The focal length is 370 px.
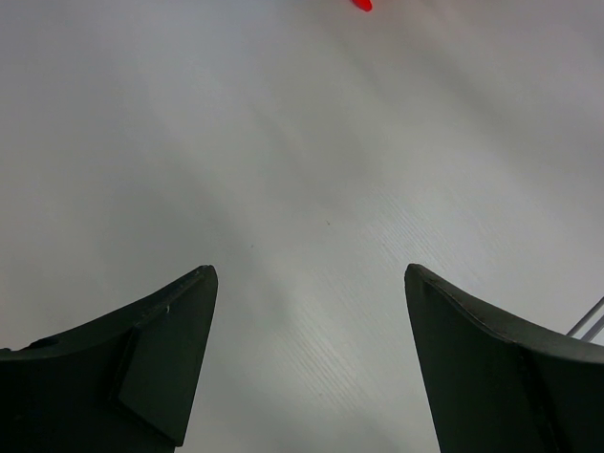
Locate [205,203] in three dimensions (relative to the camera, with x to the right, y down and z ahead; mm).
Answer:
(-100, -24, 391)

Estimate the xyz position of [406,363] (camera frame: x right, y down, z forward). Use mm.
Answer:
(112, 147, 396)

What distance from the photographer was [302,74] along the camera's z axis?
0.431 metres

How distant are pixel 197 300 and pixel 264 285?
0.859ft

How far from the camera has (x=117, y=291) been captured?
14.36 inches

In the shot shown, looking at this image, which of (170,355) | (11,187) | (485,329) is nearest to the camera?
(485,329)

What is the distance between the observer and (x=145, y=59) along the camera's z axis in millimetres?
405

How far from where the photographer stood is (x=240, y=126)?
1.343 ft

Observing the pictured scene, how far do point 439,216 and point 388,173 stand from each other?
3.03 inches

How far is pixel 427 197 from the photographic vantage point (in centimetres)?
43.0

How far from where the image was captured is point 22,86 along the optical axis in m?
0.381

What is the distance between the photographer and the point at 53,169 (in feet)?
1.224

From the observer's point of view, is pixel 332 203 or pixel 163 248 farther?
pixel 332 203

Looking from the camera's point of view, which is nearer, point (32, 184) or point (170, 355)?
point (170, 355)

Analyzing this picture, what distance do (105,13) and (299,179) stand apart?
10.98 inches

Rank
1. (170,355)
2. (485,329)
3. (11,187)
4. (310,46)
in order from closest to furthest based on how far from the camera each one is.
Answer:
(485,329) → (170,355) → (11,187) → (310,46)

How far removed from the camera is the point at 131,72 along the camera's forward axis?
401mm

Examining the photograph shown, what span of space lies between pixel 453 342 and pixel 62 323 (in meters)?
0.375

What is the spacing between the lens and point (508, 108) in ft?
1.530

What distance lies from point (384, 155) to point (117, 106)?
296mm

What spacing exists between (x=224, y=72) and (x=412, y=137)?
0.751 feet

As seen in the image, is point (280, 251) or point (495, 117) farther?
point (495, 117)

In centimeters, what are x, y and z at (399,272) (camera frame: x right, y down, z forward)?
(10.8, 5.1, 41.0)
